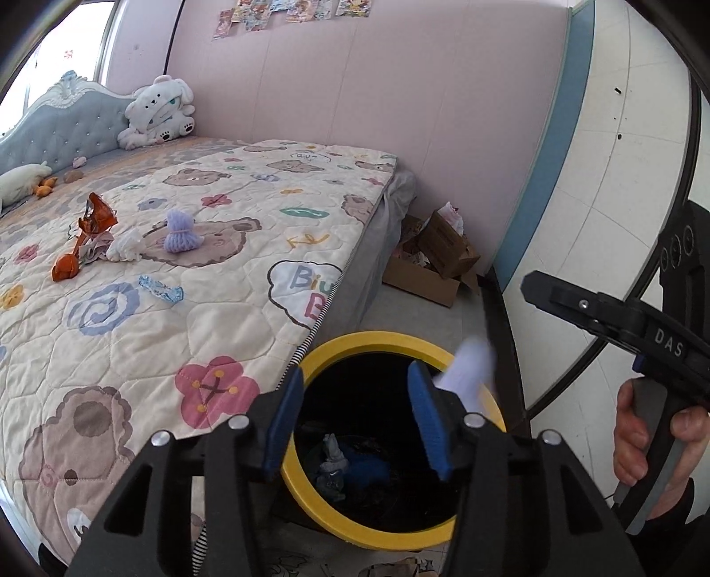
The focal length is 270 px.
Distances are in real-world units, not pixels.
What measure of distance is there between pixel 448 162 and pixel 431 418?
1.615 m

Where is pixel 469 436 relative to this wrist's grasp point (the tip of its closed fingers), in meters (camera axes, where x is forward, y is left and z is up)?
(-0.061, -0.034, -0.005)

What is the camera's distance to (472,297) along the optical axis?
1.579 meters

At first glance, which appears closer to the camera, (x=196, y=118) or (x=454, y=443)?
(x=454, y=443)

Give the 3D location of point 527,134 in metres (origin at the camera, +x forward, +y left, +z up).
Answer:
(1.095, -0.975, 0.948)

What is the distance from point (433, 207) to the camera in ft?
5.062

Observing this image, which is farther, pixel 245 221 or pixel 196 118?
pixel 196 118

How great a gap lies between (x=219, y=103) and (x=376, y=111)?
47.89 inches

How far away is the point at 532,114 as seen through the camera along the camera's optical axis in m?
1.015

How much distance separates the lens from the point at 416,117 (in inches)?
49.82

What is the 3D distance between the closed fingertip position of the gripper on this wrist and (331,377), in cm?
22.9

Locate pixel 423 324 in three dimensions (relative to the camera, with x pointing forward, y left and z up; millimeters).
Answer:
(1280, -326, -107)

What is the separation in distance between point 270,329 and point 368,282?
14.87 inches

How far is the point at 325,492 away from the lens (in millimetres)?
368

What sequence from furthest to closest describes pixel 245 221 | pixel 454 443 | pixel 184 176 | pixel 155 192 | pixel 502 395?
pixel 502 395
pixel 184 176
pixel 155 192
pixel 245 221
pixel 454 443

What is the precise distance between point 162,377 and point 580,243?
109.5 centimetres

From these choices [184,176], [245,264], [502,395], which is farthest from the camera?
[502,395]

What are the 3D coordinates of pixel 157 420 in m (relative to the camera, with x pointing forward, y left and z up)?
(0.177, 0.175, -0.104)

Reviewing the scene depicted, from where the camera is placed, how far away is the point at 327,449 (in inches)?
17.19

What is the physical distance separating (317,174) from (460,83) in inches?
41.17

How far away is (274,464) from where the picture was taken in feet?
0.219

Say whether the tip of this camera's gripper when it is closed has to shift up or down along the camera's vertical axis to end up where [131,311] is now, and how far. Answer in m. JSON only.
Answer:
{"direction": "up", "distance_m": 0.024}

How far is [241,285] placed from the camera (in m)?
0.346

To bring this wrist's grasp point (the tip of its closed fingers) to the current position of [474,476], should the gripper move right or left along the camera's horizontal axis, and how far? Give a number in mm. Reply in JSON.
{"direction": "right", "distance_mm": 30}

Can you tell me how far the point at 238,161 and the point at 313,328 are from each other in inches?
38.62

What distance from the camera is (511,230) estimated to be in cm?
137.7

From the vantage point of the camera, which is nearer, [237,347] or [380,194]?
[237,347]
